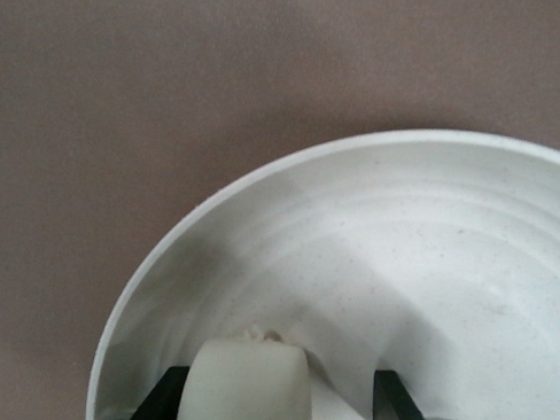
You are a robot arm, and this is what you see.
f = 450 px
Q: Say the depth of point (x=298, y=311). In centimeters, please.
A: 14.0 cm.
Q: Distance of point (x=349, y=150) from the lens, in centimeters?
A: 11.6 cm.
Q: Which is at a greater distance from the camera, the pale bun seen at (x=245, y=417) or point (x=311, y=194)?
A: Point (x=311, y=194).
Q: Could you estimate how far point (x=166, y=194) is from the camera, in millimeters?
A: 141 mm.
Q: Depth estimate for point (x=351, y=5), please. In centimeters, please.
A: 12.4 cm.
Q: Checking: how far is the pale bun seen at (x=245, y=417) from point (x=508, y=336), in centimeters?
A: 8.2 cm.
